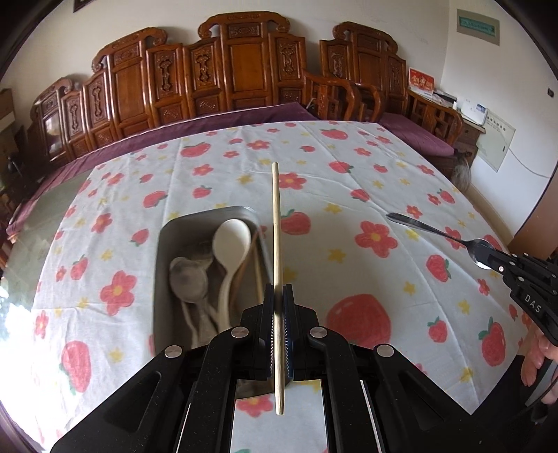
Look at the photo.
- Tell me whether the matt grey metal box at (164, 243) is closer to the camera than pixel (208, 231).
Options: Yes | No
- Yes
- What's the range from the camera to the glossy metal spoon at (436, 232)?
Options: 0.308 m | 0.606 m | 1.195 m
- 0.308 m
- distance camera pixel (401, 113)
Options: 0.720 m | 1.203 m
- 1.203 m
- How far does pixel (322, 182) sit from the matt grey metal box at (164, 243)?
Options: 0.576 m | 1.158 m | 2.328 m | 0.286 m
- 0.286 m
